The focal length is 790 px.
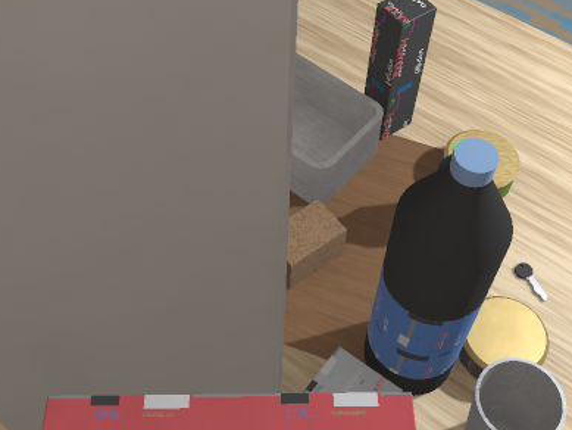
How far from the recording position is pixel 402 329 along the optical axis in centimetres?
65.5

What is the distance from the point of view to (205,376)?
0.57 m

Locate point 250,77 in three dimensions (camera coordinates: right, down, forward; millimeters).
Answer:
(-15, -58, 330)

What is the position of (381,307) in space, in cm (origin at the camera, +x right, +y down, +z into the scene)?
(8.1, 7.8, 66.9)

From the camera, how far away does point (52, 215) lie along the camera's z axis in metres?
0.38

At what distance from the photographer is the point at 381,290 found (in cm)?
65.8

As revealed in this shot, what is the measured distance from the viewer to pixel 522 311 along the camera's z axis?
76.6cm

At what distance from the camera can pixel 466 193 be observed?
53.1 cm

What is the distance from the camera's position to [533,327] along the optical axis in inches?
29.80

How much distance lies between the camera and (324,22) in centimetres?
104.4

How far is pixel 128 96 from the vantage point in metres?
0.32

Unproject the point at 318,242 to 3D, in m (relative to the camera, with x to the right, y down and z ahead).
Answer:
(0.033, 0.027, 0.791)
